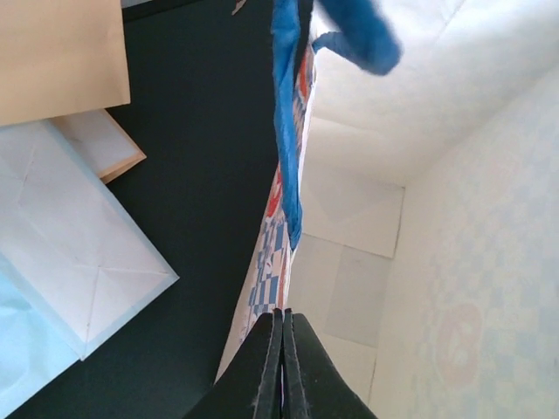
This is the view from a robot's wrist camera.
Operator: Pixel (3, 188) from pixel (82, 216), distance?
Options: 9.2 centimetres | 6.2 centimetres | 4.1 centimetres
Robot: 6.2 centimetres
Operator: Between pixel (82, 216) and pixel (217, 66), how much farther out is the latter?
Options: 6.8 centimetres | 11.5 centimetres | 2.4 centimetres | 4.0 centimetres
Robot: 11.5 centimetres
Operator: how far away is pixel (237, 71) from pixel (46, 152)
Options: 23.2 centimetres | 63.8 centimetres | 14.0 centimetres | 38.4 centimetres
Robot: 23.2 centimetres
Operator: How far is pixel (46, 152) from me, looking through this camera?
Options: 31.0 centimetres | 14.2 centimetres
Robot: 31.0 centimetres
Operator: What is the distance between the camera and pixel (208, 352)?
Options: 33.4 centimetres | 71.9 centimetres
Robot: 33.4 centimetres
Operator: 70 centimetres: is pixel (200, 372) farther than that from the camera?
Options: No | Yes
Robot: No
Operator: camera to pixel (3, 188) distance pls
Options: 15.7 centimetres | 28.1 centimetres
Robot: 28.1 centimetres
Operator: Is the camera more than 19 centimetres away from pixel (237, 71)?
Options: Yes | No
Robot: Yes
